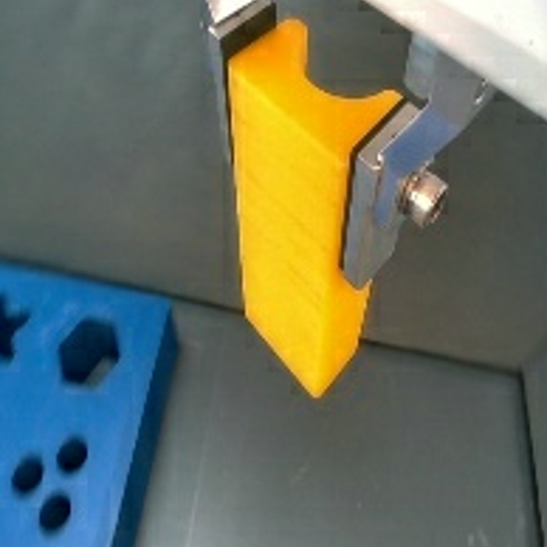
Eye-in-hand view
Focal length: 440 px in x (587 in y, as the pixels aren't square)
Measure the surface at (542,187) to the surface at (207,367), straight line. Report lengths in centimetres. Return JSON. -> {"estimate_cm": 28}
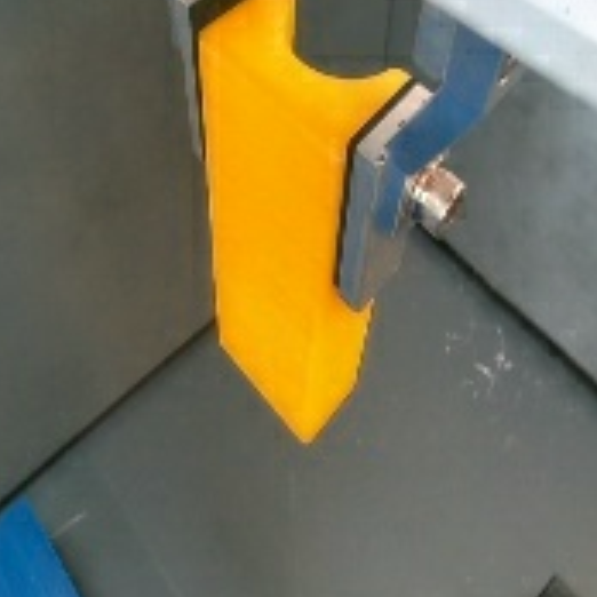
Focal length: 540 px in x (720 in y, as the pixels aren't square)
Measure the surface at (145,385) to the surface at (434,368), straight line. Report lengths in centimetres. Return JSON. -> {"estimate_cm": 18}
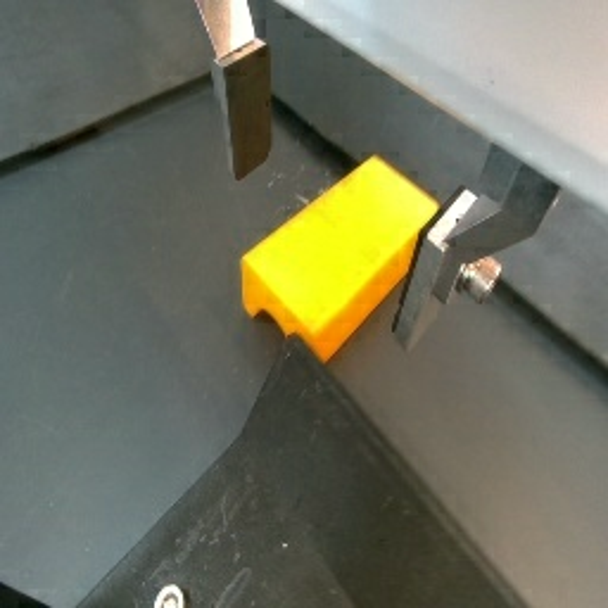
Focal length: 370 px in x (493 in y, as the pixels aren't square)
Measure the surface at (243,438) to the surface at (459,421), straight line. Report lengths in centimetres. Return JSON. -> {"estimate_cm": 10}
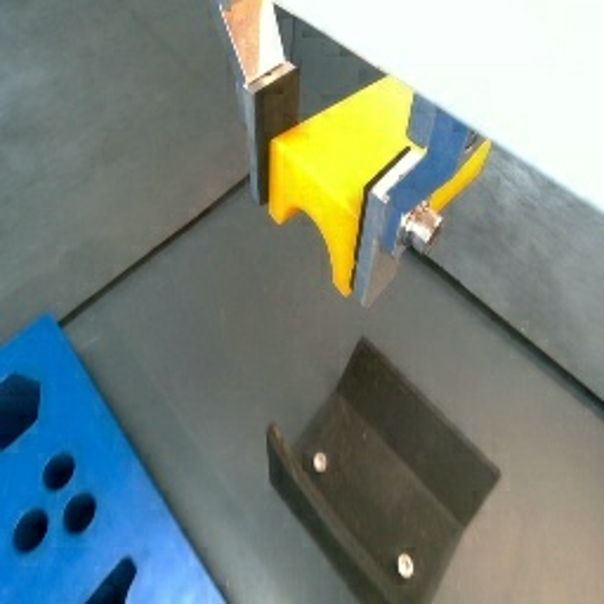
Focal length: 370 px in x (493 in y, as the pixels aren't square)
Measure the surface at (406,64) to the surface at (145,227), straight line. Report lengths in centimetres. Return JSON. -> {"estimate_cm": 33}
